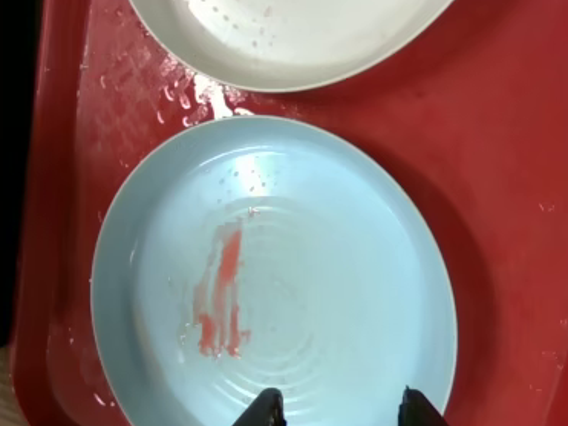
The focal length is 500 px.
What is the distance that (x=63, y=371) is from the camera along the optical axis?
12.07 inches

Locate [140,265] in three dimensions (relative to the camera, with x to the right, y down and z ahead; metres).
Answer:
(-0.076, 0.029, 0.277)

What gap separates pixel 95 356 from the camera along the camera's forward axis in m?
0.29

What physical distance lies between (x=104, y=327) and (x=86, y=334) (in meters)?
0.03

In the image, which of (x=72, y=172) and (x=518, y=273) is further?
(x=72, y=172)

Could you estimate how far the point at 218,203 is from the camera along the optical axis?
25.3 centimetres

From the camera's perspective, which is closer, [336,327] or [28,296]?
[336,327]

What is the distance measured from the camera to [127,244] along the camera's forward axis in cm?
27.4

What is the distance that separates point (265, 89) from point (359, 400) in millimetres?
149

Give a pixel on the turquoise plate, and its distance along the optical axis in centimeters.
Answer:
(270,308), 24.4 centimeters

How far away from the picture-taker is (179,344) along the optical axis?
269mm

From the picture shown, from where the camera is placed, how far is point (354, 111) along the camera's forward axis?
222mm

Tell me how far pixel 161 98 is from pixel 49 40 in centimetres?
7.1

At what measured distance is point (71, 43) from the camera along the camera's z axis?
11.19 inches

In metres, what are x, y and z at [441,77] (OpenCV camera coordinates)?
(0.067, -0.057, 0.205)

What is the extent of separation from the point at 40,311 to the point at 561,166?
28.8 centimetres

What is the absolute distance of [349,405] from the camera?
229 mm
